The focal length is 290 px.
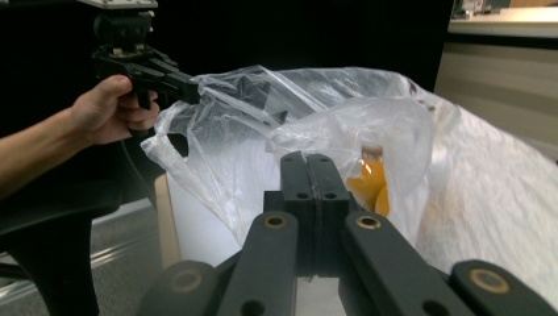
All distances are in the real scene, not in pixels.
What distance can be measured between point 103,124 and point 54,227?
163 mm

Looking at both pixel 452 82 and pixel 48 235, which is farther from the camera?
pixel 452 82

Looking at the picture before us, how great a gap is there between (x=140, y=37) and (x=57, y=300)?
414 millimetres

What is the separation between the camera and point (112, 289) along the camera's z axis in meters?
1.085

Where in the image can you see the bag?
(316,112)

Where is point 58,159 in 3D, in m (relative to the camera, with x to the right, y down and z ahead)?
(-0.300, 0.002, 0.388)

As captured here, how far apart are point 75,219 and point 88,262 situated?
0.101 meters

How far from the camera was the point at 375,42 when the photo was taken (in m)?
1.286

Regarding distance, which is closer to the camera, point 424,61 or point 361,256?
point 361,256

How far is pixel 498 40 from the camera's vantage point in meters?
1.009

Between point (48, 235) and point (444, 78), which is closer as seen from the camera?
point (48, 235)

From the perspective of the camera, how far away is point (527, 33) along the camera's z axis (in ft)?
3.099

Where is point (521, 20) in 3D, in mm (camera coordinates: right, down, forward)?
(1063, -602, 1238)

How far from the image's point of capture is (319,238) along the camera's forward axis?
0.267 feet

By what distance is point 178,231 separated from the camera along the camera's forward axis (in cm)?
40.2

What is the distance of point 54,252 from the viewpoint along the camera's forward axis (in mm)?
401

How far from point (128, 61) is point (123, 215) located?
138.4cm

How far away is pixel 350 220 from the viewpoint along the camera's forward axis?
72 mm
